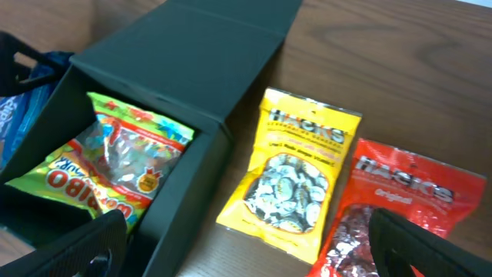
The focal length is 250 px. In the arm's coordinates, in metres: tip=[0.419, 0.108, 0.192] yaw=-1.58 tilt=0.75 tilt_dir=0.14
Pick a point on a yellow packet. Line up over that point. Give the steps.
Yellow packet: pixel (275, 208)
Where the gripper would land: (266, 221)
Offset right in the picture ≈ 0.010 m
Offset up in the picture ≈ 0.013 m
Picture right, in the arm's axes = (cos(yaw), sin(yaw)) = (cos(-1.58), sin(-1.58)) = (-0.009, -1.000)
Picture up, in the arm's axes = (-sin(yaw), cos(yaw)) = (1.000, -0.009)
Move = offset right * picture right + offset up * picture up = 0.010 * (-0.009, -1.000) + 0.013 * (1.000, -0.009) = (0.013, -0.010) m
Target = tip + move = (0.419, 0.108) + (0.013, -0.010) = (0.432, 0.098) m
Length of the move = sqrt(0.013^2 + (-0.010)^2) = 0.016 m
Already lined up (within 0.02 m)? 0.016 < 0.02, so yes
